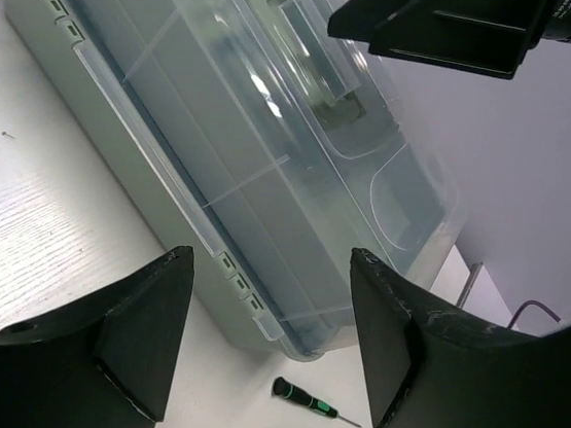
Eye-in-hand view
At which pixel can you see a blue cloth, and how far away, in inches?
There isn't a blue cloth in this view.
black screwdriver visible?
yep
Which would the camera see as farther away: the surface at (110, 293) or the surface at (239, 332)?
the surface at (239, 332)
